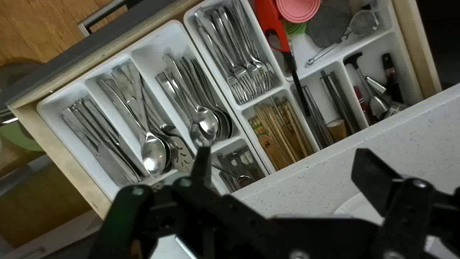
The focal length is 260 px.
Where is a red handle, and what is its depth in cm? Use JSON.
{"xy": [267, 13], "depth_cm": 50.8}
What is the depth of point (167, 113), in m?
0.576
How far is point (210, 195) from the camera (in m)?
0.103
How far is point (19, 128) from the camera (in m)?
1.367
